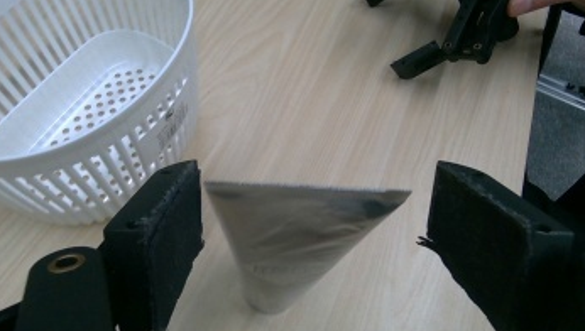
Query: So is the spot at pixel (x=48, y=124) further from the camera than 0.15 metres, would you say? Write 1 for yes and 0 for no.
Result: 1
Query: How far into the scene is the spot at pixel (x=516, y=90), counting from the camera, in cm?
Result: 34.3
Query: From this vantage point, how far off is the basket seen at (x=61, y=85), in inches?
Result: 10.0
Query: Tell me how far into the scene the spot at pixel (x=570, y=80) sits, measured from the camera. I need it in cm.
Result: 127.4
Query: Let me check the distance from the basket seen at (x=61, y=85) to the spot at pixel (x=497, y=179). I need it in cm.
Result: 33.6
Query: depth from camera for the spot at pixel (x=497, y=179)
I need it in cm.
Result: 29.4
